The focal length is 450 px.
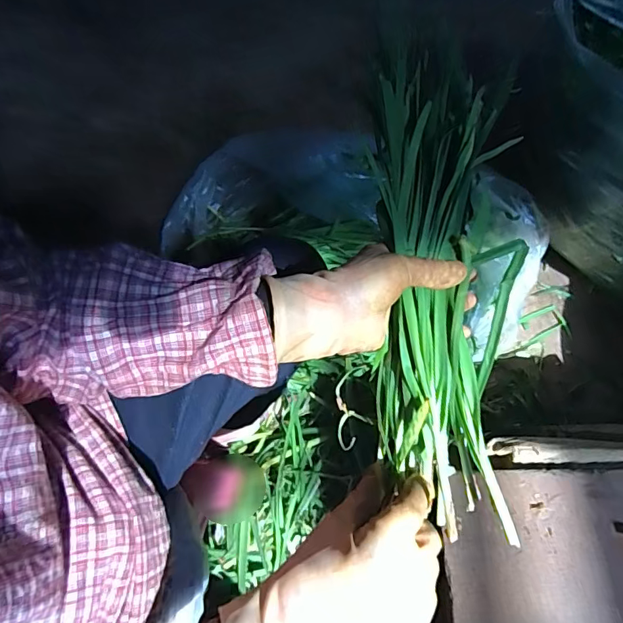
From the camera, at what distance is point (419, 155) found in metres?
0.363

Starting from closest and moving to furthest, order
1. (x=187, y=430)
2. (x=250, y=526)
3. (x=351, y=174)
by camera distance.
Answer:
(x=187, y=430) < (x=250, y=526) < (x=351, y=174)

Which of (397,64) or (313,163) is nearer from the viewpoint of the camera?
(397,64)

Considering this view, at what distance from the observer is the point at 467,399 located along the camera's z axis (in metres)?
0.347

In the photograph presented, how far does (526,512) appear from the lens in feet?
1.366

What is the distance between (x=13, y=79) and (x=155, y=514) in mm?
1195

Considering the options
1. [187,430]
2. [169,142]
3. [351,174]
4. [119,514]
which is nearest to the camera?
[119,514]

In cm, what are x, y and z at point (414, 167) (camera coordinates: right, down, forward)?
(8.3, -11.7, 36.5)

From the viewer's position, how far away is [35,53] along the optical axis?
1161 mm

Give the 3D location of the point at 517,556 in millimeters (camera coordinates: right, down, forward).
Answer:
(184, 219, 403)

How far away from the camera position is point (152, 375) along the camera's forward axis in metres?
0.344

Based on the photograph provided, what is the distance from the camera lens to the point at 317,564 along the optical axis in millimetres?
293

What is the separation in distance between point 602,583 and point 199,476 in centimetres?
44.1

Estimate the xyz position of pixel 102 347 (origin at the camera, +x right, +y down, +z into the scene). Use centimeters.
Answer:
(-14.6, 2.5, 31.6)

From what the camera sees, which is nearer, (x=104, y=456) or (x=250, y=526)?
(x=104, y=456)

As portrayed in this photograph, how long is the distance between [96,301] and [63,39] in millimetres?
1282

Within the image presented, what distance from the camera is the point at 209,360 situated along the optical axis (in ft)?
1.049

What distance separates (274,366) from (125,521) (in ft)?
0.548

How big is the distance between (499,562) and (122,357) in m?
0.367

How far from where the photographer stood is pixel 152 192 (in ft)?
3.553

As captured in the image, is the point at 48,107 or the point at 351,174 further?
the point at 48,107

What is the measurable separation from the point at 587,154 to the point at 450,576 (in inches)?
26.65

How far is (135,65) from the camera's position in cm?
120.0
